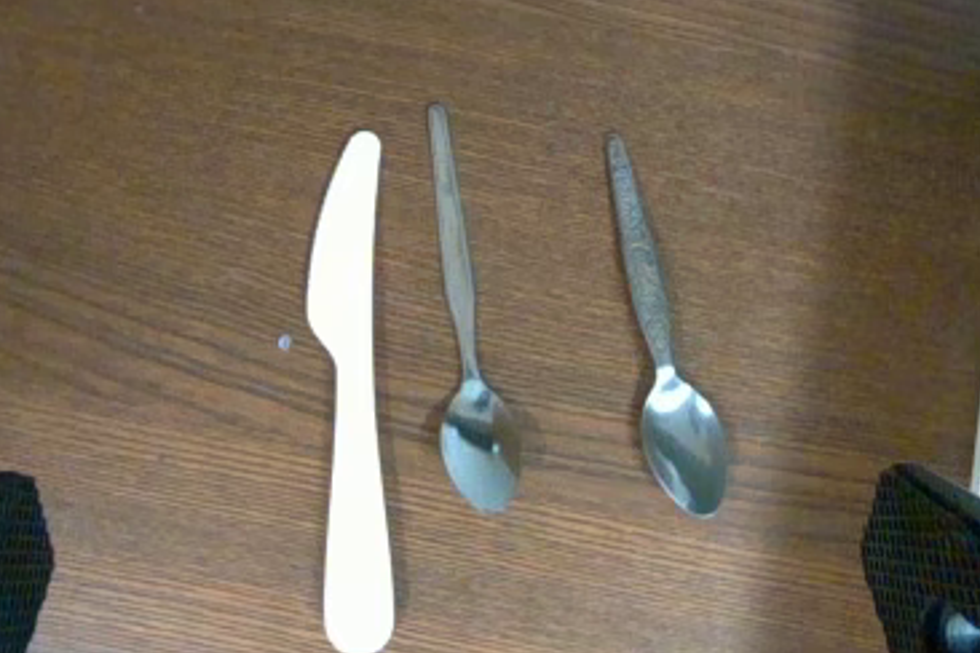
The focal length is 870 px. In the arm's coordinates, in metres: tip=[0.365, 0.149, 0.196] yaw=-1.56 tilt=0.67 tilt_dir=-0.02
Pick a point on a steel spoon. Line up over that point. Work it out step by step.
Steel spoon: at (684, 434)
Going straight down, the gripper lands at: (447, 437)
Offset right in the image ≈ 0.081 m
Offset up in the image ≈ 0.001 m
Image right, in the arm's axes = (cos(yaw), sin(yaw)) = (cos(-1.56), sin(-1.56)) = (0.011, -1.000)
Image up, in the arm's axes = (-sin(yaw), cos(yaw)) = (1.000, 0.011)
Move = offset right × image right + offset up × image up = 0.081 × (0.011, -1.000) + 0.001 × (1.000, 0.011) = (0.002, -0.081) m
Target = tip + move = (0.365, 0.149) + (0.002, -0.081) = (0.367, 0.068) m
Distance to move = √(0.002² + (-0.081)²) = 0.081 m
Lined up to begin with (within 0.02 m)? 0.081 ≥ 0.02, so no
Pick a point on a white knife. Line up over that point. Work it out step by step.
White knife: at (338, 285)
Going straight down, the gripper lands at: (447, 437)
Offset right in the image ≈ -0.037 m
Offset up in the image ≈ 0.051 m
Image right, in the arm's axes = (cos(yaw), sin(yaw)) = (cos(-1.56), sin(-1.56)) = (0.011, -1.000)
Image up, in the arm's axes = (-sin(yaw), cos(yaw)) = (1.000, 0.011)
Move = offset right × image right + offset up × image up = -0.037 × (0.011, -1.000) + 0.051 × (1.000, 0.011) = (0.051, 0.038) m
Target = tip + move = (0.365, 0.149) + (0.051, 0.038) = (0.416, 0.187) m
Distance to move = √(0.051² + 0.038²) = 0.064 m
Lined up to begin with (within 0.02 m)? 0.064 ≥ 0.02, so no
